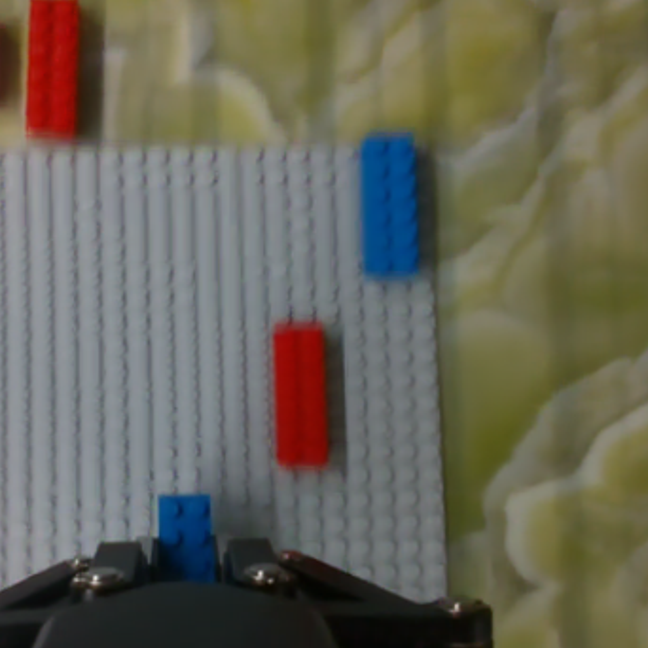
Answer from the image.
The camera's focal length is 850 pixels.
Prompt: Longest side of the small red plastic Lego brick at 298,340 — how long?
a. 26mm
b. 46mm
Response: b

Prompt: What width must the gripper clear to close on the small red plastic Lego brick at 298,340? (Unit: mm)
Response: 16mm.

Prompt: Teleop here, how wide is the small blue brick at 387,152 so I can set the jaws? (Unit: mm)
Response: 17mm.

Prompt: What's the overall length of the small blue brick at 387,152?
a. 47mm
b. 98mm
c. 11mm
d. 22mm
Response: a

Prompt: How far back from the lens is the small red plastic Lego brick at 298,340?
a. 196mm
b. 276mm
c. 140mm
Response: b

